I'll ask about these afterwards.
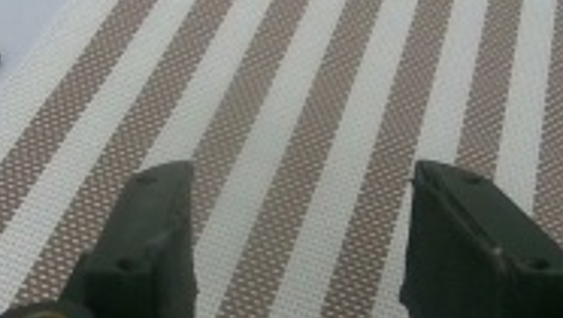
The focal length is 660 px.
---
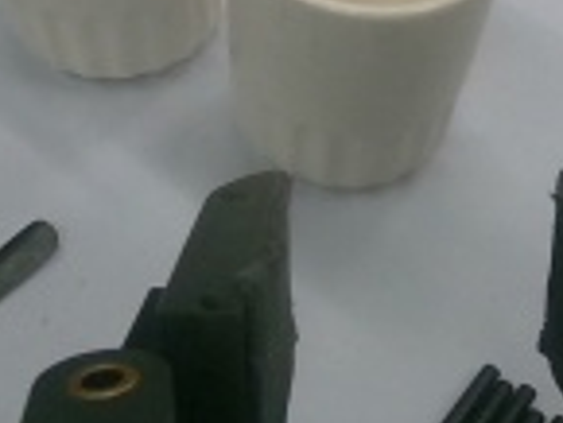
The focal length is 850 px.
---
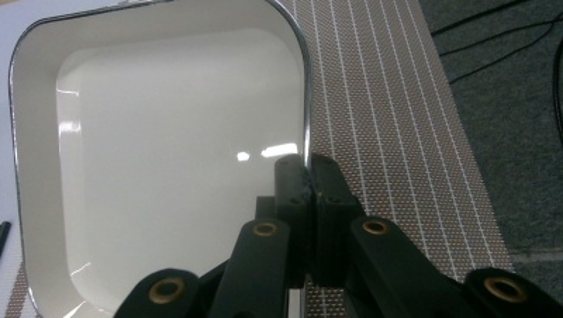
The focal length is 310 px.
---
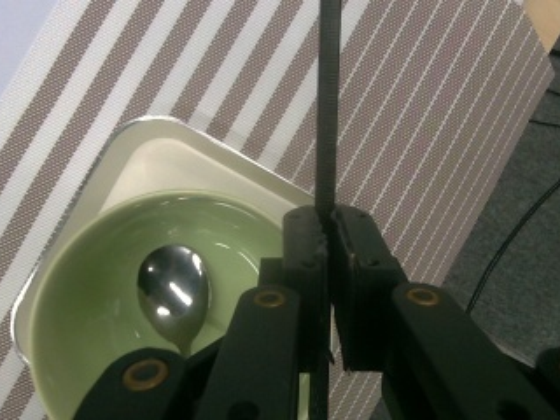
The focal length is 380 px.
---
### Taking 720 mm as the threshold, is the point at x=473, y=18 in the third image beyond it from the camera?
yes

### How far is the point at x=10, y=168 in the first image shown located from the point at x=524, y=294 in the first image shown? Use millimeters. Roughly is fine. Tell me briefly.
My estimate is 137 mm.

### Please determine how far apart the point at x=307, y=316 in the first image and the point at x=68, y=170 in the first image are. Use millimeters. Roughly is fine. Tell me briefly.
72 mm or so.

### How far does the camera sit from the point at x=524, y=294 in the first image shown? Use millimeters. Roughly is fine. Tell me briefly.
About 72 mm from the camera.

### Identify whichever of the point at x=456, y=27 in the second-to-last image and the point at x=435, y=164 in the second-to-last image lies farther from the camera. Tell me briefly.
The point at x=456, y=27 in the second-to-last image is further away.

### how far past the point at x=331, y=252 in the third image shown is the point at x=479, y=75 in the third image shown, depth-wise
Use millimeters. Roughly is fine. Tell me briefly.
I'd say 813 mm.

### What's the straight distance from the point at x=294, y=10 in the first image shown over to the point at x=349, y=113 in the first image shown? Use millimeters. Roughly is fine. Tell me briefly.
I'd say 45 mm.

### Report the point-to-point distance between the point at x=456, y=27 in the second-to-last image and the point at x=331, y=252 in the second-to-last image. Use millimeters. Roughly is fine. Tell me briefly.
The distance is about 1143 mm.

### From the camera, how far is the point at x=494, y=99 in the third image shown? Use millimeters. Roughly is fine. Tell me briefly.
I'd say 851 mm.

